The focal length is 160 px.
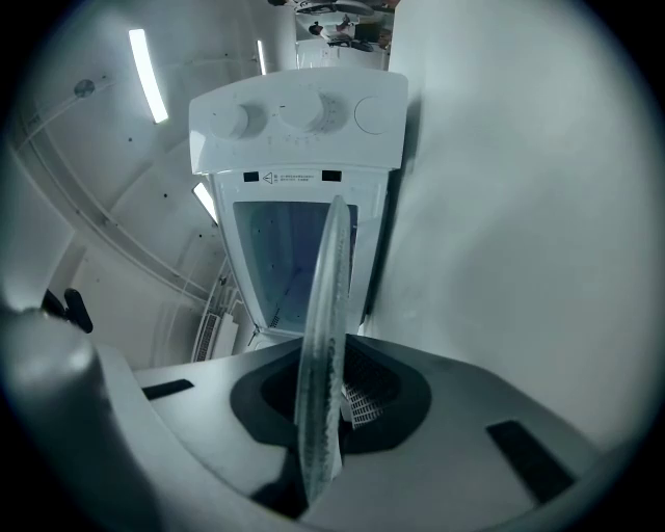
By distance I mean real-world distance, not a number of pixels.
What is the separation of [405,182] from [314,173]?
0.104 metres

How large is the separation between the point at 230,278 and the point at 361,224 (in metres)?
3.532

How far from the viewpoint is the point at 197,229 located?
2420 millimetres

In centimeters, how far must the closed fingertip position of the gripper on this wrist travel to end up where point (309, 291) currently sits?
37.0

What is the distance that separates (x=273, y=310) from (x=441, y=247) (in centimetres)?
36.8

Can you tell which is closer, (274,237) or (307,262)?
(274,237)

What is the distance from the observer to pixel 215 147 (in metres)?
0.125

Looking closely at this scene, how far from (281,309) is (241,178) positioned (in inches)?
12.34

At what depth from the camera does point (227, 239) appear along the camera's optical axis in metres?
0.216

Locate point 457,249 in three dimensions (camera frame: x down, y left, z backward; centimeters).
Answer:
(-0.6, -6.9, -7.5)

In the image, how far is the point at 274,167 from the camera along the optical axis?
16.2cm

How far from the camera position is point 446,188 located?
0.084 metres

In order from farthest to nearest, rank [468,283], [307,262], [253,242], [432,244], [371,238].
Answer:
1. [307,262]
2. [253,242]
3. [371,238]
4. [432,244]
5. [468,283]

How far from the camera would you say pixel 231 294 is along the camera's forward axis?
287.8 cm

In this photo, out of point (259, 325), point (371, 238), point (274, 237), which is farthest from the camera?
point (274, 237)

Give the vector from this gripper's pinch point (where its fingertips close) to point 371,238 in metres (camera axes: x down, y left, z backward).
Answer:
(-0.083, -0.054, -0.094)

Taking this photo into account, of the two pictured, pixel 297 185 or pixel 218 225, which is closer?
pixel 297 185

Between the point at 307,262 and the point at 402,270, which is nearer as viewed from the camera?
the point at 402,270

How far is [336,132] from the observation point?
0.383 feet

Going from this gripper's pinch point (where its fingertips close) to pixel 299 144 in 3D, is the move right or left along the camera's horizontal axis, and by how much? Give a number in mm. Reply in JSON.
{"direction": "left", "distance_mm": 27}

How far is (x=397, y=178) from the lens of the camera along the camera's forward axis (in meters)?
0.178

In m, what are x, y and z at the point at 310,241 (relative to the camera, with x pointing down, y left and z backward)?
(-0.063, 0.081, -0.490)

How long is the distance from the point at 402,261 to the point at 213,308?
3.471 m

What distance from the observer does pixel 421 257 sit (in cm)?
12.0

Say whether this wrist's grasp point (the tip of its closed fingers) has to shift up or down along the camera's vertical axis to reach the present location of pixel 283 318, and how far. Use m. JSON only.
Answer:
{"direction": "down", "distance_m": 0.085}

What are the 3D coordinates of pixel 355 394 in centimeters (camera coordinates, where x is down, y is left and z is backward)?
(9.0, -1.4, -8.7)

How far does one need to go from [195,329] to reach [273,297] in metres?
3.403
